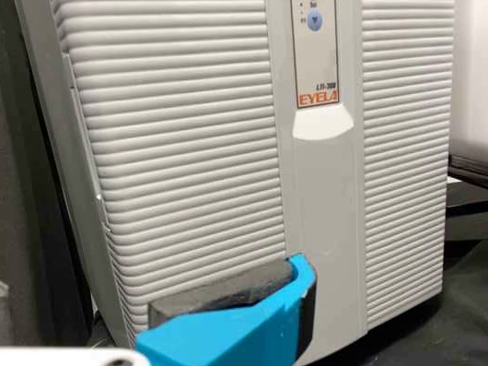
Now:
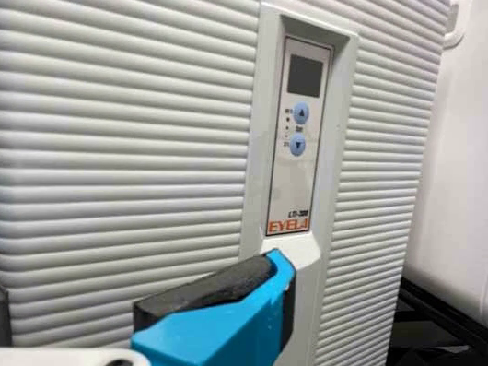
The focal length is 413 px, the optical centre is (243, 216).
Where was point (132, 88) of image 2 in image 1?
out of view
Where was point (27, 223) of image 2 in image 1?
[102, 105]
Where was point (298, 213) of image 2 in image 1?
[326, 85]
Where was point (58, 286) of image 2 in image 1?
[133, 154]
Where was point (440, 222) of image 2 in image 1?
[485, 87]
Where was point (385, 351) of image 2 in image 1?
[442, 221]
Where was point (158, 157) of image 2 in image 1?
[190, 42]
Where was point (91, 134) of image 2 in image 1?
[135, 28]
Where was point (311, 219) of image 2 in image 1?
[340, 91]
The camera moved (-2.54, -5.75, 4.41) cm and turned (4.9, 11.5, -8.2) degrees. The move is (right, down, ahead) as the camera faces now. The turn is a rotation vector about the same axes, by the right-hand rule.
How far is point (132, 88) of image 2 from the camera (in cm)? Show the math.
Match in image 1: out of view, so can't triangulate
Depth by eye ~ 17.6 cm
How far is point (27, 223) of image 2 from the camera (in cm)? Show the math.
Match in image 1: (102, 105)
Lens distortion: small
With the camera's turn undone = (102, 105) rotated by (-4.9, -11.5, 8.2) degrees = (23, 108)
Disparity in y = 108 - 223 = -115 px
Pixels from centre = 108 - 216 = -108 px
Depth = (focal length * move down - pixels from centre * move ahead) / disparity = (413 * (-5.75) - (-108) * 4.41) / (-115) = (-2374.75 - (-476.28)) / (-115) = -1898.47 / (-115) = 16.5 cm
